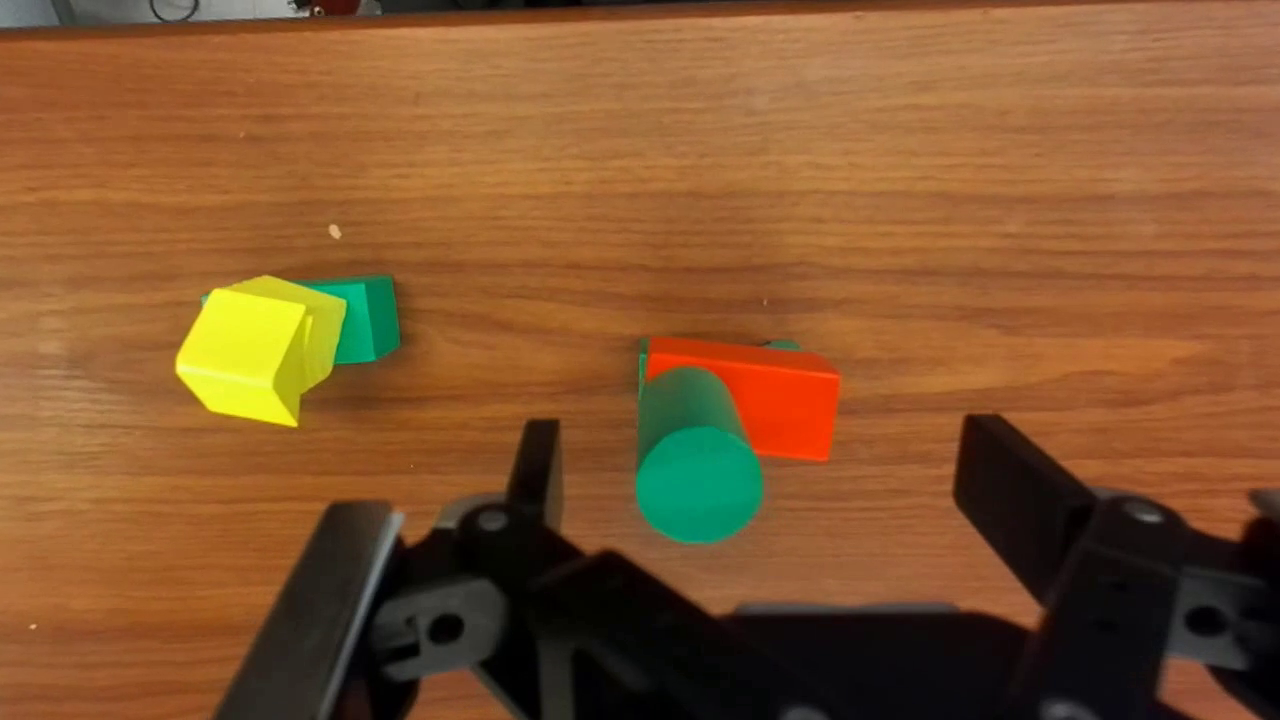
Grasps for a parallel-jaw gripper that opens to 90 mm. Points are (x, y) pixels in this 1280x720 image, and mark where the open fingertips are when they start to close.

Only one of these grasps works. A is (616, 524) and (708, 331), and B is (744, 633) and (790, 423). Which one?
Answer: A

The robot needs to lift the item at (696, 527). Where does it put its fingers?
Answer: [[695, 555], [737, 334]]

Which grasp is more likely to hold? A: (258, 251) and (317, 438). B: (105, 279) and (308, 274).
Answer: A

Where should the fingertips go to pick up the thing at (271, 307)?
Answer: [[210, 287], [350, 392]]

